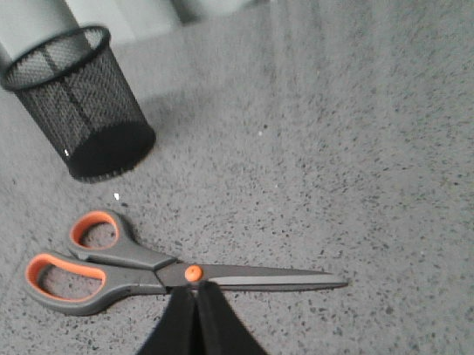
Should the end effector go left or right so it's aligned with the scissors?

Pretty sure it's left.

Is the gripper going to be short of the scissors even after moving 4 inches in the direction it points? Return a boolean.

true

